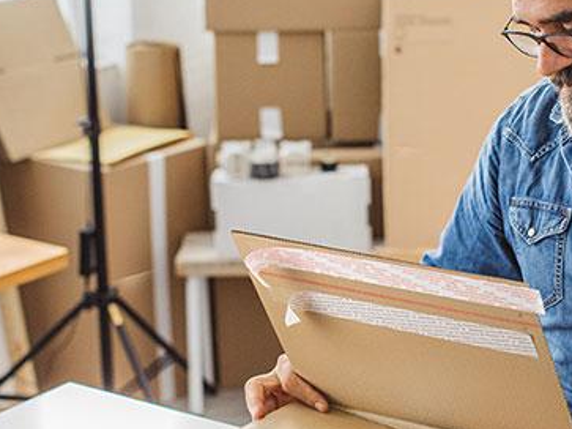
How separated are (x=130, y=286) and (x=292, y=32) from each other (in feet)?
2.70

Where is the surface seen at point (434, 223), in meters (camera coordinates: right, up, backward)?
(0.39, -0.02, -4.02)

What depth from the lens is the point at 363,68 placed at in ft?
13.6

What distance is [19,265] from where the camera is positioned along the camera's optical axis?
10.3 ft

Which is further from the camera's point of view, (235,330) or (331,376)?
(235,330)

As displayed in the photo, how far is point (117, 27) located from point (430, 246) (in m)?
1.34

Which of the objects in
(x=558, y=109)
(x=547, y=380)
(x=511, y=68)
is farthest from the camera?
(x=511, y=68)

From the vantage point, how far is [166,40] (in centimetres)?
477

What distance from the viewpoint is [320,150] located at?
165 inches

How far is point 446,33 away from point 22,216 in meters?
1.30

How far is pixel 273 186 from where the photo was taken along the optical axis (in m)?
3.93

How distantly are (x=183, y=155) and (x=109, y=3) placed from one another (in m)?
0.74

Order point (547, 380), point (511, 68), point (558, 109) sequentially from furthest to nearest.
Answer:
point (511, 68), point (558, 109), point (547, 380)

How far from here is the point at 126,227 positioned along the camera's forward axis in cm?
413

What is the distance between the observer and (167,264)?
4.26 m

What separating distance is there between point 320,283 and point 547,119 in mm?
578

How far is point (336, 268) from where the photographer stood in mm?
1707

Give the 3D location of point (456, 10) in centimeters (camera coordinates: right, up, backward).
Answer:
(44, 52, -390)

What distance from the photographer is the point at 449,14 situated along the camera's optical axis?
3903 mm

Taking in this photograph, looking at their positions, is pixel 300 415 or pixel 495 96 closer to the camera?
pixel 300 415

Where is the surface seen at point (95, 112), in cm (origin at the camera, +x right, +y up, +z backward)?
(-47, 25, -380)

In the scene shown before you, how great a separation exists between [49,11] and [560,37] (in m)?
2.67

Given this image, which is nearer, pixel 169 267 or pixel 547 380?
pixel 547 380
